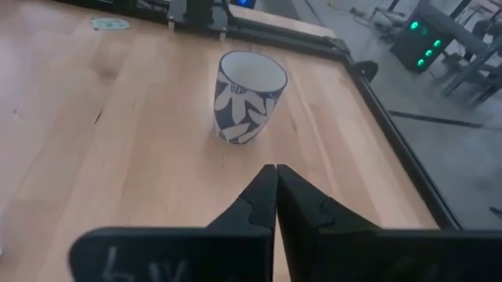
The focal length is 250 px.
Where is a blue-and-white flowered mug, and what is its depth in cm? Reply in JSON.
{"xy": [250, 99], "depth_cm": 28.9}
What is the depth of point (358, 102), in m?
0.542
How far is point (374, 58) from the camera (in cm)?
323.1
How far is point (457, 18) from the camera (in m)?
3.284
